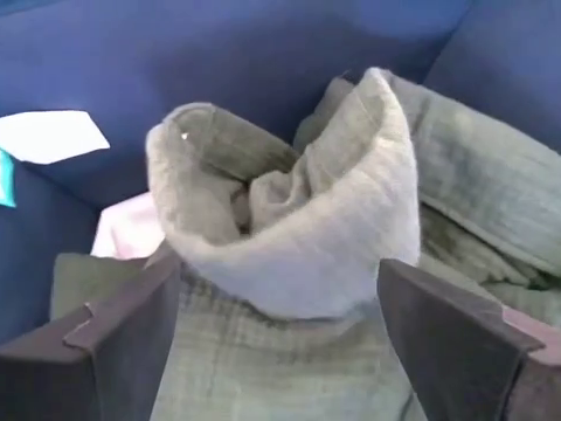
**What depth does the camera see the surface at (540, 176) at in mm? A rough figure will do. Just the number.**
159

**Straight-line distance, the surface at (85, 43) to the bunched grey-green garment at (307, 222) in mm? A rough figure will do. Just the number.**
110

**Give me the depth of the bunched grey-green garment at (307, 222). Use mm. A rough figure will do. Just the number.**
117

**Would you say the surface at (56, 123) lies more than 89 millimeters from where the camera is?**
yes

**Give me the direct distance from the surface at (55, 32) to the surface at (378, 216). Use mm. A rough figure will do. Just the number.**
132

